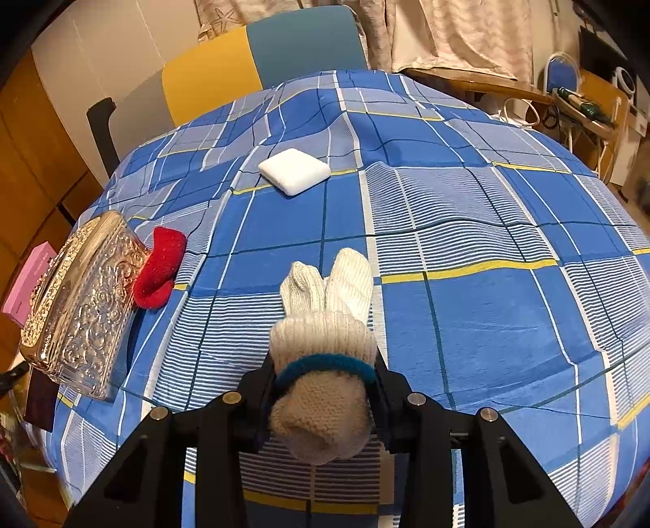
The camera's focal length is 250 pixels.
Compute the depth of the spot at pixel column 408, row 416 in camera coordinates. Answer in a sentence. Its depth is about 0.07 meters.
how far away is the spot at pixel column 330, row 304 from the camera in this shot
Tell me briefly. Looks like 0.11 meters.
quick q: the spot at pixel column 179, row 171 farther from cam than the spot at pixel column 167, row 323? Return a boolean. true
Estimate the distance from the camera to the spot at pixel column 243, row 459. Tell me briefly. 0.12 meters, roughly.
I need to know which is nearer the camera, the spot at pixel column 326, row 420 or the spot at pixel column 276, row 147. Answer in a sentence. The spot at pixel column 326, row 420 sits closer.
Find the distance between the spot at pixel column 276, row 147 and the spot at pixel column 243, row 459. Tell me briefly. Looks like 0.42 meters.
Please give distance of the spot at pixel column 326, row 420 from the spot at pixel column 330, row 304. Answer in a sentence. The distance is about 0.05 meters.
what's the real distance the spot at pixel column 408, row 416 to the spot at pixel column 167, row 323
Answer in a sentence. My estimate is 0.20 meters.
